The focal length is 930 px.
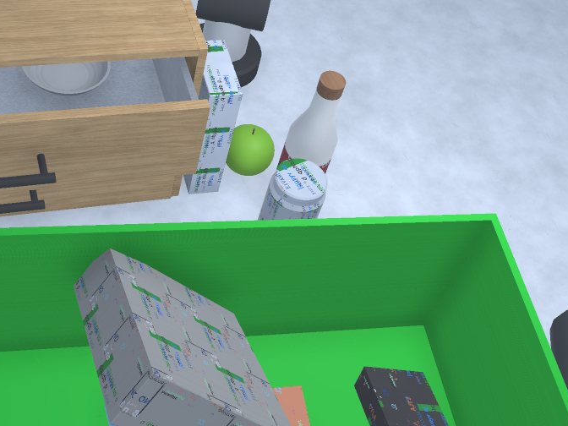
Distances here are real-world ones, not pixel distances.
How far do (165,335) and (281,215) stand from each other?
28.9 cm

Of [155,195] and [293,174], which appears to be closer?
[293,174]

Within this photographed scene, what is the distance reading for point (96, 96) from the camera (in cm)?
108.6

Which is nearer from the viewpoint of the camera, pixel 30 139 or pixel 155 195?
pixel 30 139

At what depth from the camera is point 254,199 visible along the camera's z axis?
4.000 feet

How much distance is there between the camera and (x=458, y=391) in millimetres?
1067

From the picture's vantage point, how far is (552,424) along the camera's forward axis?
884mm

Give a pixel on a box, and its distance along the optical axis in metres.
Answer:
(169, 352), 0.788 metres

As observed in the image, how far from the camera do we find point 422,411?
972mm

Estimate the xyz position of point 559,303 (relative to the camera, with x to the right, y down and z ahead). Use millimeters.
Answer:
(358, 118, 1222)

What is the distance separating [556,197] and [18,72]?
76.1 centimetres

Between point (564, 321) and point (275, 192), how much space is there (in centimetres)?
35.3

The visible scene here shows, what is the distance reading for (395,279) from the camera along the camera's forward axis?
1.047 m

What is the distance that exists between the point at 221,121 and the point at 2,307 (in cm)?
33.6

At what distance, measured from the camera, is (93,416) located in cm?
98.7

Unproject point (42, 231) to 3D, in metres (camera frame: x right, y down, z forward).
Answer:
(-0.223, 0.017, 0.855)

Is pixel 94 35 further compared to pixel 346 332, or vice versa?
pixel 346 332

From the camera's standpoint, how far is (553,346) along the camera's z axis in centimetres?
105.9
